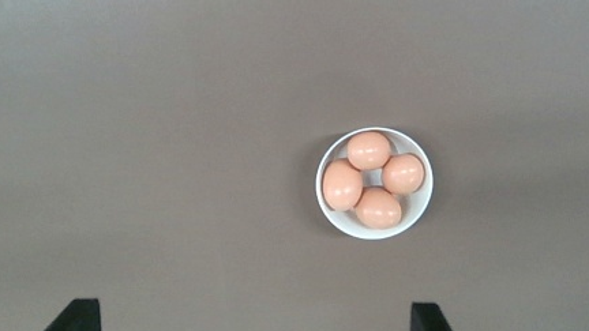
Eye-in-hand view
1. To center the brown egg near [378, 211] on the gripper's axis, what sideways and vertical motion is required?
9.8 centimetres right, 7.2 centimetres down
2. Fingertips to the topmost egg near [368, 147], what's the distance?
37.5 centimetres
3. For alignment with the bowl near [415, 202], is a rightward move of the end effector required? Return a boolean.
true
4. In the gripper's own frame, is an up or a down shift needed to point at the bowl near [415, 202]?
down
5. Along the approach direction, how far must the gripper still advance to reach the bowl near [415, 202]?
37.9 centimetres
